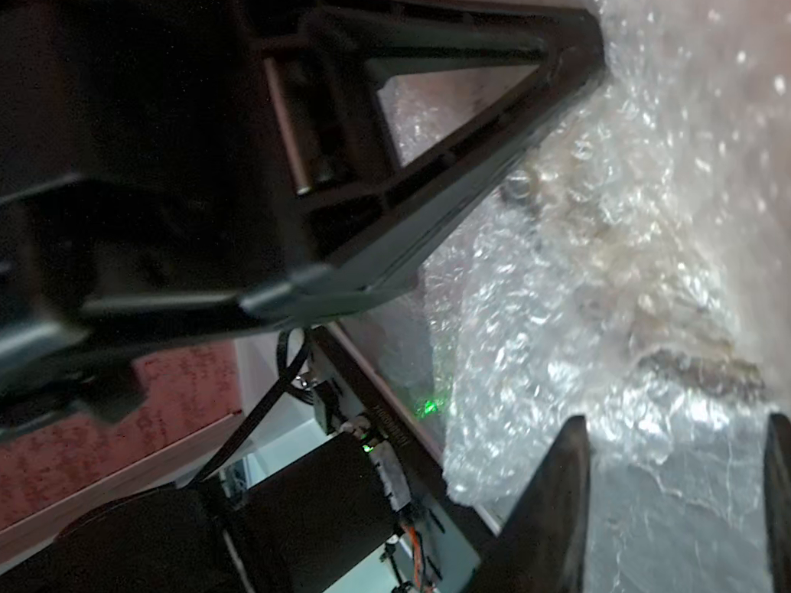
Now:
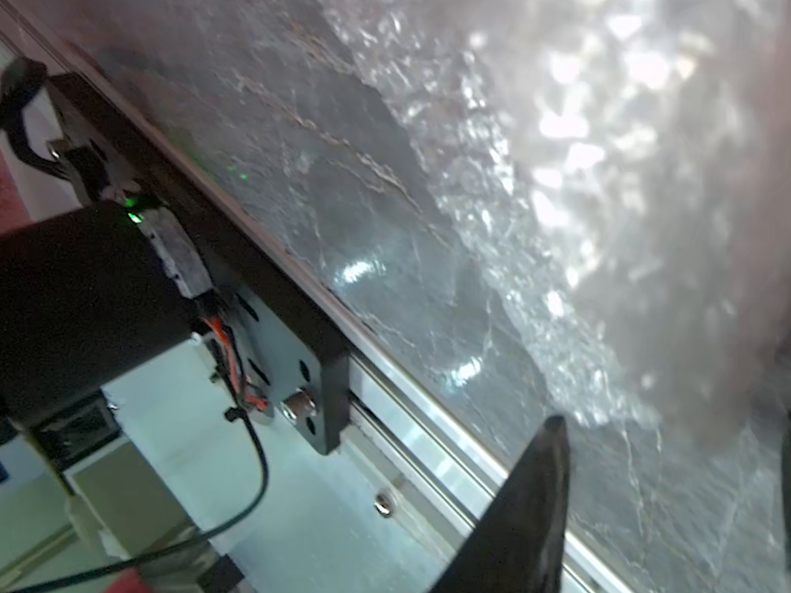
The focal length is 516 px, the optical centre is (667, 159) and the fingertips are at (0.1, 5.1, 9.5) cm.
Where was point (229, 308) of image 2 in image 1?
[422, 520]
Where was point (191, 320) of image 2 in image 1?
[395, 526]
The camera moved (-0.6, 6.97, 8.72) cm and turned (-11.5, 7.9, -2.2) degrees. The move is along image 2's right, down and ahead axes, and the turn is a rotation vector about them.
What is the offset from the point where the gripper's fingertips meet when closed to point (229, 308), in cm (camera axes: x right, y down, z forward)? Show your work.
Same point in image 1: (422, 520)
Lens distortion: small
With the camera's turn undone = (422, 520) rotated by (11.5, -7.9, 2.2) degrees = (350, 393)
Parallax in x = 350 - 229 = 121 px
Pixels from centre = 350 - 667 = -317 px
Depth = (focal length * move right - pixels from centre * move ahead) / parallax = (516 * (-0.6) - (-317) * 8.72) / 121 = (-309.6 - (-2764.24)) / 121 = 2454.64 / 121 = 20.3 cm
Right of the camera ~ -17.3 cm
Down from the camera ~ 5.5 cm
From the fingertips = (right, down, depth) - fingertips = (-17.3, 5.5, 20.3) - (0.1, 5.1, 9.5) = (-17.4, 0.4, 10.8) cm
Between the fingers? no
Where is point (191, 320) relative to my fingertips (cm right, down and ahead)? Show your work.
Same point in image 1: (395, 526)
Lens distortion: small
With the camera's turn undone = (395, 526) rotated by (11.5, -7.9, 2.2) degrees = (323, 399)
Parallax in x = 323 - 191 = 132 px
Pixels from centre = 323 - 667 = -344 px
Depth = (focal length * move right - pixels from centre * move ahead) / parallax = (516 * (-0.6) - (-344) * 8.72) / 132 = (-309.6 - (-2999.68)) / 132 = 2690.08 / 132 = 20.4 cm
Right of the camera ~ -18.9 cm
Down from the camera ~ 6.0 cm
From the fingertips = (right, down, depth) - fingertips = (-18.9, 6.0, 20.4) - (0.1, 5.1, 9.5) = (-19.0, 0.9, 10.9) cm
Between the fingers? no
